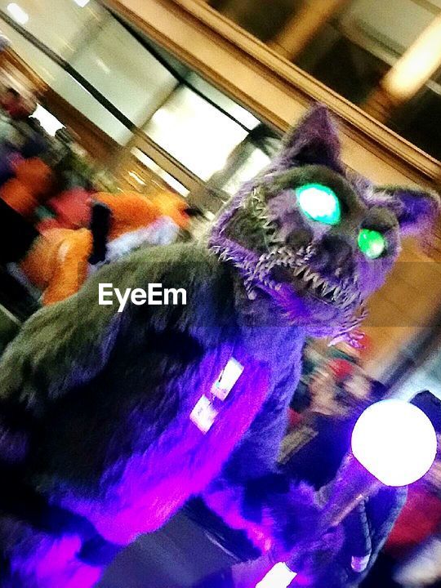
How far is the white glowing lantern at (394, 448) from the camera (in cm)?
177.8
